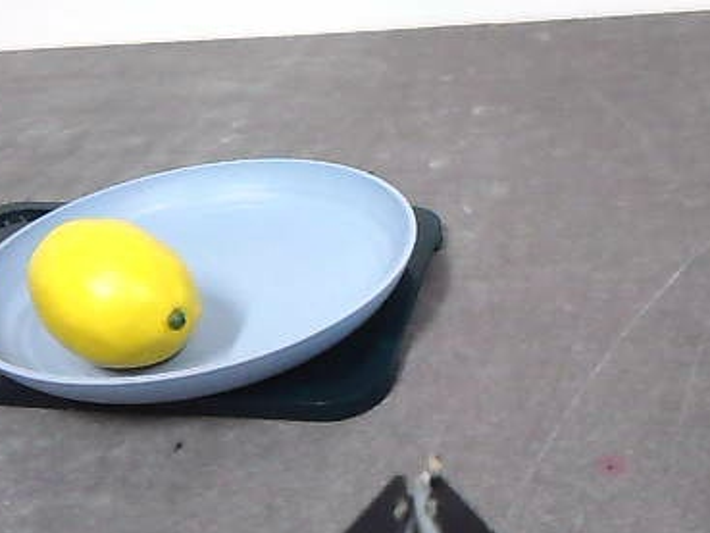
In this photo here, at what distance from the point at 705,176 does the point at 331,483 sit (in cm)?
28.1

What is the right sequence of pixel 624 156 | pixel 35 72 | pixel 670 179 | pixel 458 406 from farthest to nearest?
pixel 35 72 > pixel 624 156 > pixel 670 179 > pixel 458 406

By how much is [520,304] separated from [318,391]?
103 mm

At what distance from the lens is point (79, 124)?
2.163 feet

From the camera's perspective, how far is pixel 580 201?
456 mm

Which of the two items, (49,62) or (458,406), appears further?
(49,62)

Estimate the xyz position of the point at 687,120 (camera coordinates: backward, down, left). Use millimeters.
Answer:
(-526, -89, -203)

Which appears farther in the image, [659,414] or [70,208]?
[70,208]

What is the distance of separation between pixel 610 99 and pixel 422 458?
1.149 feet

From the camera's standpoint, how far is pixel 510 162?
0.508 m

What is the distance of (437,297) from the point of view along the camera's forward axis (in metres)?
0.395

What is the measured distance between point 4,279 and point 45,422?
8.3 cm

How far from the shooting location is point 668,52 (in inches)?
24.92

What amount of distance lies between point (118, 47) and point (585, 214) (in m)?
0.536

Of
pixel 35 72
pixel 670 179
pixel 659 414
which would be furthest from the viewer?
pixel 35 72

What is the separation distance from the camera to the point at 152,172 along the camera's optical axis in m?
0.566

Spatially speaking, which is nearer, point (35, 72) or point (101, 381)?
point (101, 381)

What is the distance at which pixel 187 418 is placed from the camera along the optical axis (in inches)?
13.62

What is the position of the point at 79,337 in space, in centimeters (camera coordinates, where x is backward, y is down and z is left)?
(-34.1, 2.8, 10.5)

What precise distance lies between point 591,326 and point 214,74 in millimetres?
456

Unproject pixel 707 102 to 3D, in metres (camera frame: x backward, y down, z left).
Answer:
(-0.546, -0.104, -0.223)

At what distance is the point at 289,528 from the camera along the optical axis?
287mm

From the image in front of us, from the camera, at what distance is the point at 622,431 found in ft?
0.991
